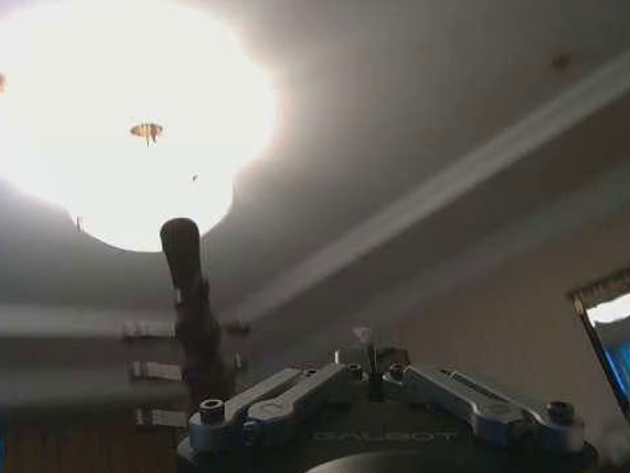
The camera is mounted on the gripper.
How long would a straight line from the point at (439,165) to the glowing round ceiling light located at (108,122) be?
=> The distance is about 1.75 m.
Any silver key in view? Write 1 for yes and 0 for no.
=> 0
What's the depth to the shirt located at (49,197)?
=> I can't tell, because I don't see any shirt.
